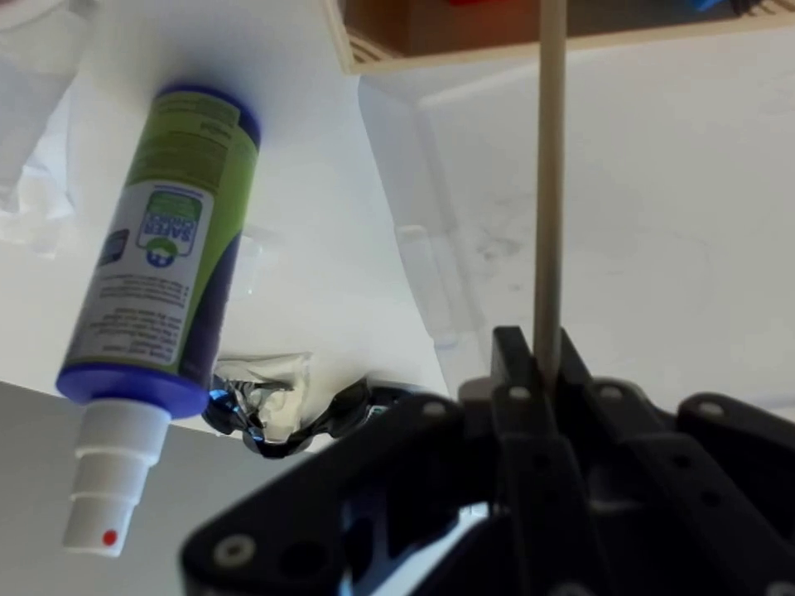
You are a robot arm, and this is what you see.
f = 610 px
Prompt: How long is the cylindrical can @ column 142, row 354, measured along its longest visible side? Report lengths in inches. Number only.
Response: 7.4

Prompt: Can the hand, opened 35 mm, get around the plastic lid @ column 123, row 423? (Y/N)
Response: Y

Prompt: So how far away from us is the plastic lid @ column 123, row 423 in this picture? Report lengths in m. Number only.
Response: 0.204

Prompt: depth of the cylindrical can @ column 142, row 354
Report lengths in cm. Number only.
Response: 20.5

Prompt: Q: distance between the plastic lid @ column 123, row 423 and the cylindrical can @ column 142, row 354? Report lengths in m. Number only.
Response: 0.024

